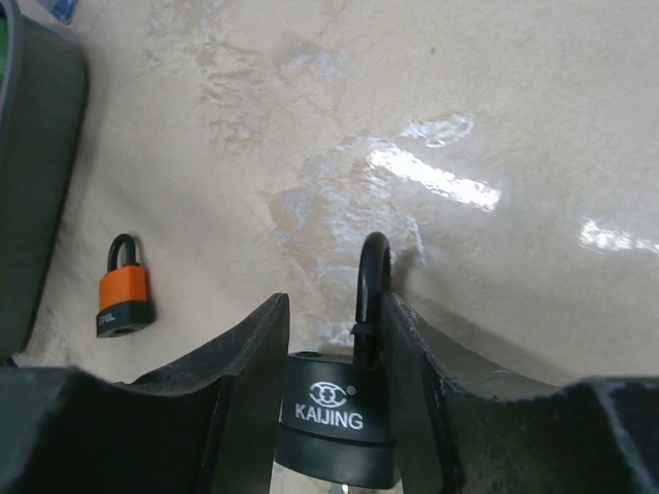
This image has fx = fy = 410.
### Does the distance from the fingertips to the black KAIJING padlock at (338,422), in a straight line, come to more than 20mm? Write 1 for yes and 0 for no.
1

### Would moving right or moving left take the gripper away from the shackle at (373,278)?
left

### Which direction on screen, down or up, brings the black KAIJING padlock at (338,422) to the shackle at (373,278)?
up

